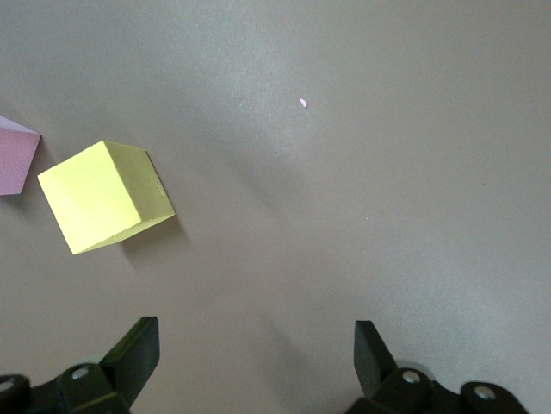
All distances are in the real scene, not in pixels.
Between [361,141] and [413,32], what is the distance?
9.2 cm

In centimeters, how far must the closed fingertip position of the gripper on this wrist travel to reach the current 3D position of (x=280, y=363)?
14.7

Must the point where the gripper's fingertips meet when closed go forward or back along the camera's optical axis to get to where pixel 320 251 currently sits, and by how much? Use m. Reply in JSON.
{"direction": "forward", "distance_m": 0.116}

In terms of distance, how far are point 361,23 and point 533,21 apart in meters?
0.126

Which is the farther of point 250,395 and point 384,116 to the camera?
point 250,395

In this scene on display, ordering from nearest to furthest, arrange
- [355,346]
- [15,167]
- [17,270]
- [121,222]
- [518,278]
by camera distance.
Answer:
1. [355,346]
2. [121,222]
3. [518,278]
4. [15,167]
5. [17,270]

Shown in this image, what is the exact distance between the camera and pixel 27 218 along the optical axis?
1.004 feet

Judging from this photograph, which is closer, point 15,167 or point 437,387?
point 437,387

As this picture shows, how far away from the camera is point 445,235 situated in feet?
0.880

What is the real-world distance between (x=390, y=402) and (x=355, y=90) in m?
0.232

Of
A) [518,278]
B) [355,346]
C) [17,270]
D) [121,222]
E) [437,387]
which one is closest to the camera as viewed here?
[437,387]

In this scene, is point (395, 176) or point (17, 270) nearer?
point (395, 176)

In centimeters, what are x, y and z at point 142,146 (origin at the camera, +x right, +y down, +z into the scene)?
(-11.8, -5.6, 28.8)

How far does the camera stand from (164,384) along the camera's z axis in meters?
0.305

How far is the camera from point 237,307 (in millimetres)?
292

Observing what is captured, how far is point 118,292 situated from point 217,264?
98 mm

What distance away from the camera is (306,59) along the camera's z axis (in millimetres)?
268

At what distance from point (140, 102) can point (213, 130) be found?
0.068m

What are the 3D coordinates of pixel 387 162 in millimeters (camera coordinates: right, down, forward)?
(88, -39, 268)

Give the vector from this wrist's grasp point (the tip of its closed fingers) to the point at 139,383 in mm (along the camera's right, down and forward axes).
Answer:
(-44, 6, -34)

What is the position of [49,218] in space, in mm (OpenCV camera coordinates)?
(-210, 7, 304)

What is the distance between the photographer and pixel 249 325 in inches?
11.49

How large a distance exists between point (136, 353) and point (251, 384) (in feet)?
0.655

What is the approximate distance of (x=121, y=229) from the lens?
0.771ft

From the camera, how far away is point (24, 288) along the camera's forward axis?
12.29 inches

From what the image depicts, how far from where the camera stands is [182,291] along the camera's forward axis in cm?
29.6

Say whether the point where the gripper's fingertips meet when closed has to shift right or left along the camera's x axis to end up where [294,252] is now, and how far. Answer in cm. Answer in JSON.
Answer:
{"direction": "right", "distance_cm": 2.4}
